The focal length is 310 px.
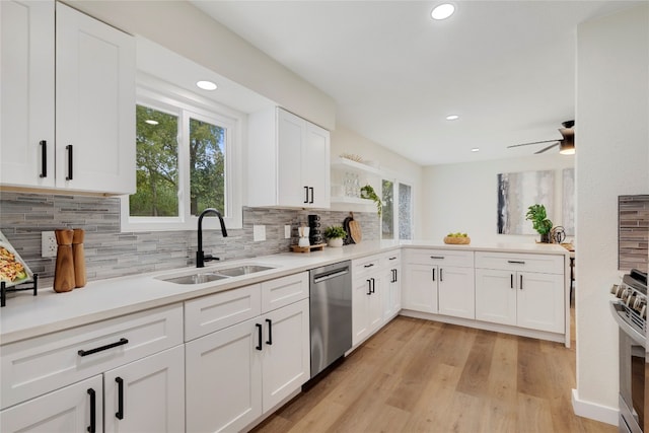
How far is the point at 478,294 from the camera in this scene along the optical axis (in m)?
3.35

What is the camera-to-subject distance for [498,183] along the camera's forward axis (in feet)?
20.8

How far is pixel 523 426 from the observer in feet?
5.99

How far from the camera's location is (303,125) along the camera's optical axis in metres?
2.75

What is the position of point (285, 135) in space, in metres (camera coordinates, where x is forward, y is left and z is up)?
(2.54, 0.32, 0.67)

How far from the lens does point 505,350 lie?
9.44 feet

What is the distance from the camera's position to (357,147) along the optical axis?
4.43 m

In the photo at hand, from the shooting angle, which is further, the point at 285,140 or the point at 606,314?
the point at 285,140

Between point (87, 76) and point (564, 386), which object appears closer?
point (87, 76)

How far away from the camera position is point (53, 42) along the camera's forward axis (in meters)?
1.27

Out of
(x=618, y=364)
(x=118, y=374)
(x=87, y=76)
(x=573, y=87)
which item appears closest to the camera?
(x=118, y=374)

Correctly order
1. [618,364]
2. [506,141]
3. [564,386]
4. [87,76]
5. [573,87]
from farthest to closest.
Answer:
[506,141], [573,87], [564,386], [618,364], [87,76]

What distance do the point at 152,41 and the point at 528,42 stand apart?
7.94ft

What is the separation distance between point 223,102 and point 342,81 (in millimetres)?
1073

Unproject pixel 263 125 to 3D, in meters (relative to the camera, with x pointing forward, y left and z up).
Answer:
(2.52, 0.50, 0.75)

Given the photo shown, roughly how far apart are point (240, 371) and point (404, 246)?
8.35 feet

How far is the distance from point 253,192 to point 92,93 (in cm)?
132

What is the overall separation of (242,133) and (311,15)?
108 centimetres

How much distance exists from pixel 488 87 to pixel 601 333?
2.20m

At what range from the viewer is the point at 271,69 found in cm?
234

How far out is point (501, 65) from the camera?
2.49 metres

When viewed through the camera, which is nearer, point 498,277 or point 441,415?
point 441,415

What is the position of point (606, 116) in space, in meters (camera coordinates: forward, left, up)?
(1.86, -1.71, 0.61)
